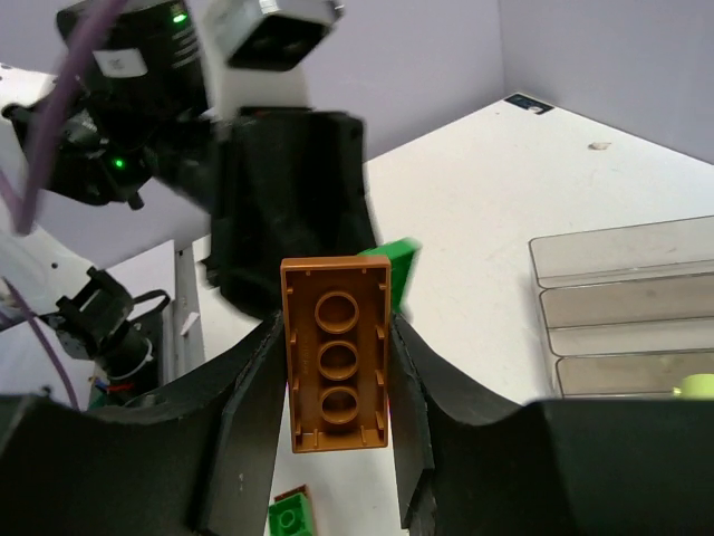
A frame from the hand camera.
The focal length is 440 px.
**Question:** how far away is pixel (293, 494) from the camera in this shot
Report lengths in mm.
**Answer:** about 390 mm

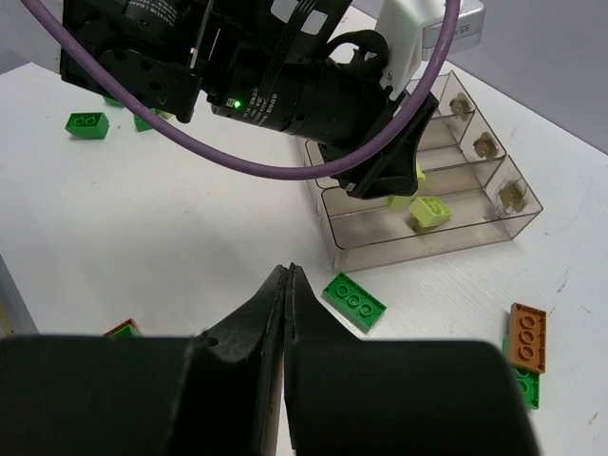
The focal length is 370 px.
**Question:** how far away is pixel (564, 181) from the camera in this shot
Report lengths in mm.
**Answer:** about 491 mm

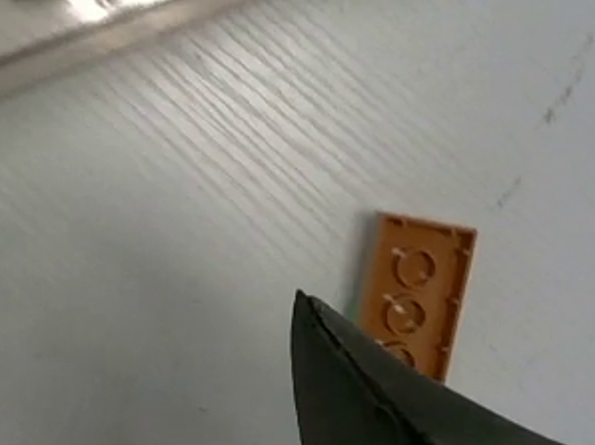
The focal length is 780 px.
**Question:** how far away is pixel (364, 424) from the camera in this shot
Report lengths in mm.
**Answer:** about 99 mm

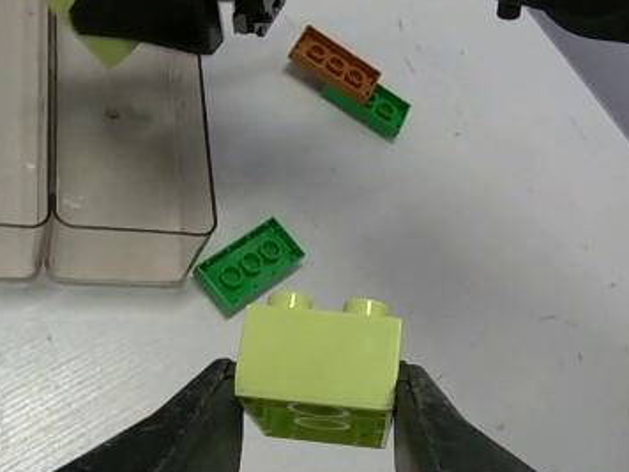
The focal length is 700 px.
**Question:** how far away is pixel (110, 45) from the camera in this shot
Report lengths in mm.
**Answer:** about 373 mm

